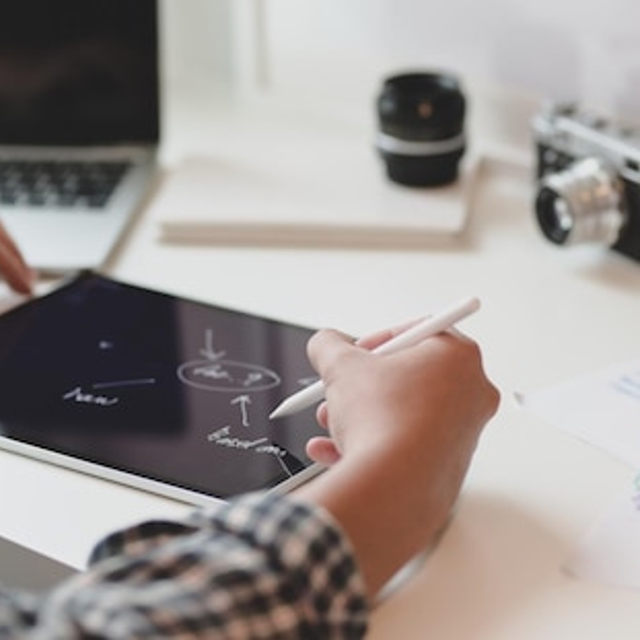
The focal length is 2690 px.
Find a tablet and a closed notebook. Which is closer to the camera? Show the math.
Tablet: at (120, 392), depth ≈ 163.3 cm
Closed notebook: at (307, 202), depth ≈ 189.8 cm
Compare the depths: 163.3 < 189.8
Closer: tablet
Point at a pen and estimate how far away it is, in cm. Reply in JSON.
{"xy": [383, 350], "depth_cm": 153.5}
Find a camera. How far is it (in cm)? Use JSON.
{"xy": [614, 188], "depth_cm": 179.0}
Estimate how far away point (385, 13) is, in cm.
205.3
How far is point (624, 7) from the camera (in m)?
1.875
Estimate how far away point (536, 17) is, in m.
1.947
